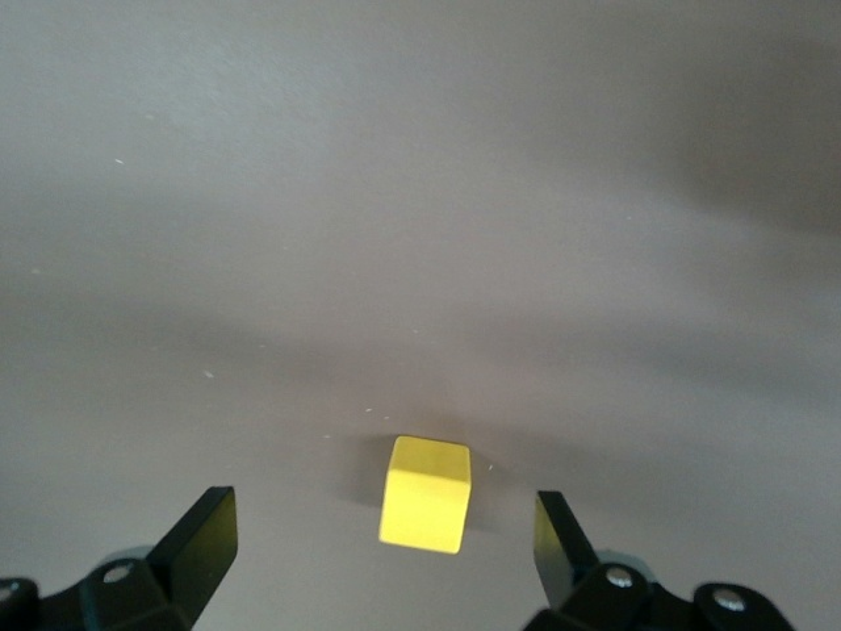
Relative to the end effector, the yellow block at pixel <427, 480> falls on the right.
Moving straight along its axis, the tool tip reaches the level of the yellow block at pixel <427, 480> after 12.9 cm.
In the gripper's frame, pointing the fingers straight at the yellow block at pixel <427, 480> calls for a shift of 1.4 cm right and 5.1 cm down.
